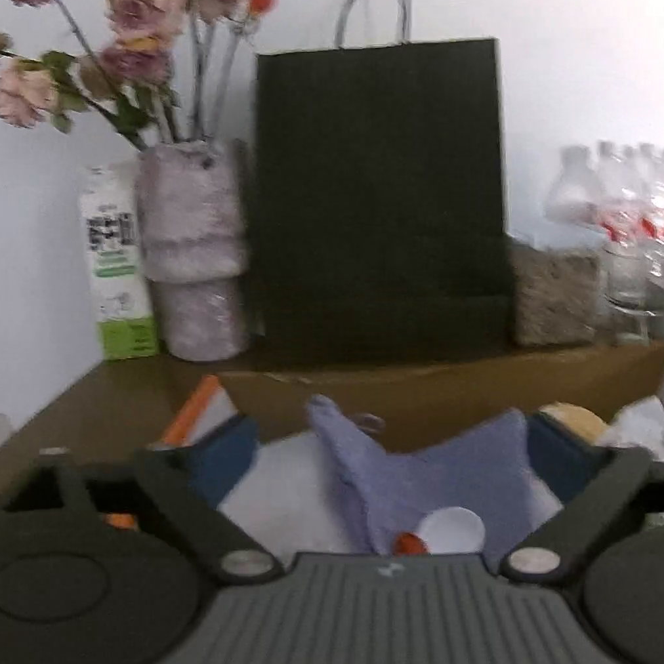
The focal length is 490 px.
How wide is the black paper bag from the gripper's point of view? 252 mm.
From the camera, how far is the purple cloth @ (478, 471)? 228 mm.
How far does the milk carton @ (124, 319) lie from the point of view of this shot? 524 mm.
